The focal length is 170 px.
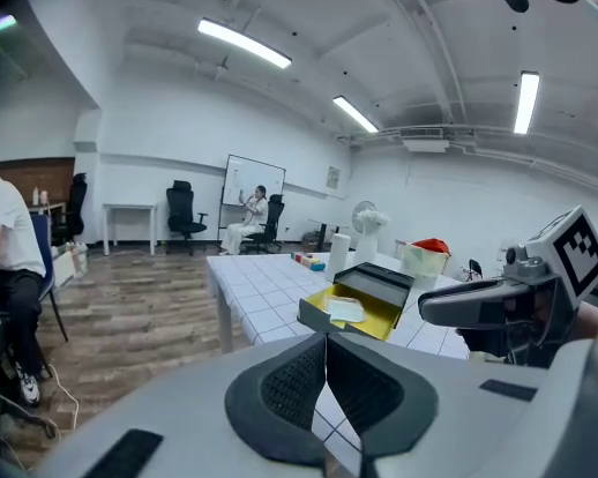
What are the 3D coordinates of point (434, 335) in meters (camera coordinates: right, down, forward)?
(0.340, 0.248, 0.328)

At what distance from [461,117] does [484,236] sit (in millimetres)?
2418

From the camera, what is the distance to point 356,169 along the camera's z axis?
486.0 cm

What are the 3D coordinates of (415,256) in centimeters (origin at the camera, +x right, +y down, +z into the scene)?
(46.9, 7.0, 61.3)

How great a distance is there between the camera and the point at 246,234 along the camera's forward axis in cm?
283.5

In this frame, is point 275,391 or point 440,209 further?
point 440,209

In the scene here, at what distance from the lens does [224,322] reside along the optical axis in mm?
689

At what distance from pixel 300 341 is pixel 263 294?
0.39m

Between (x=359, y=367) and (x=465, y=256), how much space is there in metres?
4.13

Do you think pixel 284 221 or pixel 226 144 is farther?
pixel 284 221

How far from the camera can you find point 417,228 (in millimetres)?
3426

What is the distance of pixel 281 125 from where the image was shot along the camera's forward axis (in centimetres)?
345.7

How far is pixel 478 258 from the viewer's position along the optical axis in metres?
2.35

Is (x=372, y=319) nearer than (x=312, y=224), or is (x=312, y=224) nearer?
(x=372, y=319)

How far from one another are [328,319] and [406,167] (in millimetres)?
4653

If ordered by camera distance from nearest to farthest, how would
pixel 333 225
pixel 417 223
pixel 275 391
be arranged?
pixel 275 391, pixel 417 223, pixel 333 225

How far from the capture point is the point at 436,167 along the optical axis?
3.09m

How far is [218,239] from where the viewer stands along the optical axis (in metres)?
3.30

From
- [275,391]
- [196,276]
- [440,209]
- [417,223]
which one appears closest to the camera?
[275,391]

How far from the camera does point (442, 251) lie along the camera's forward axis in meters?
0.57

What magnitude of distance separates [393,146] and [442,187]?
1.79 meters

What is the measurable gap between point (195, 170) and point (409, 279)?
3.47 m

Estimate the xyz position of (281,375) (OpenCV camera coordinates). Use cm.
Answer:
(-0.9, 5.9, 6.4)
